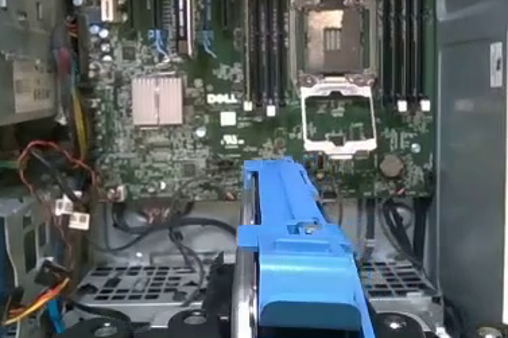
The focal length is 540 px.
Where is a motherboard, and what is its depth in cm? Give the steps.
Position in the image: (255, 8)
Edges: (89, 31), (432, 24)
Apparent span = √((432 - 89)² + (31 - 24)²) = 343 px
True span ≈ 30.8 cm
Distance from the camera = focal length × true span / apparent span = 540 × 30.8 / 343 = 48.5 cm
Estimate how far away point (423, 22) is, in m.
0.477
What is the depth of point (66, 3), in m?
0.477
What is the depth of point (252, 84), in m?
0.482
